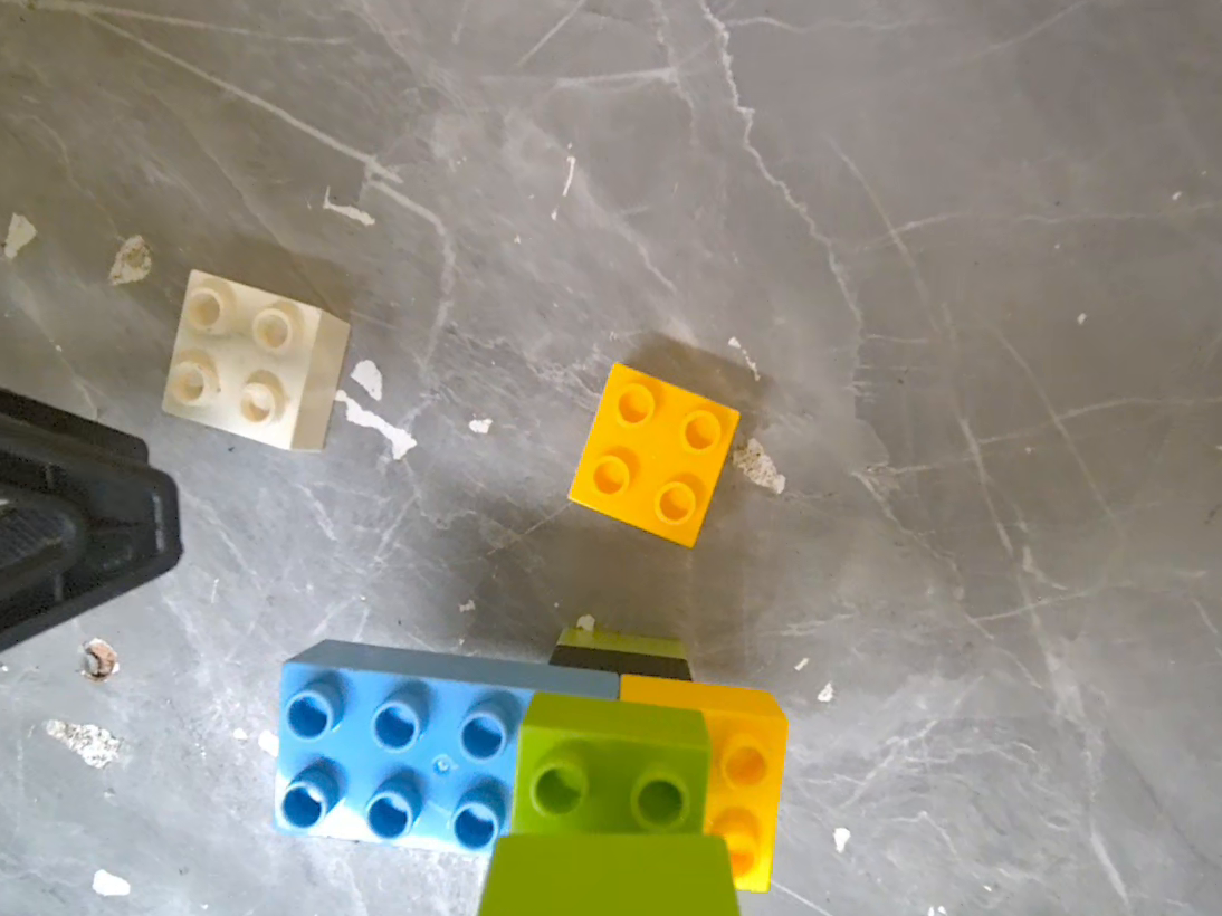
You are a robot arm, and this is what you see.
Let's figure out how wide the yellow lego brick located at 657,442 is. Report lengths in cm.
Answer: about 3.1 centimeters
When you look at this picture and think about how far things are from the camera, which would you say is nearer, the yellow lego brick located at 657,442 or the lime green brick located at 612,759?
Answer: the lime green brick
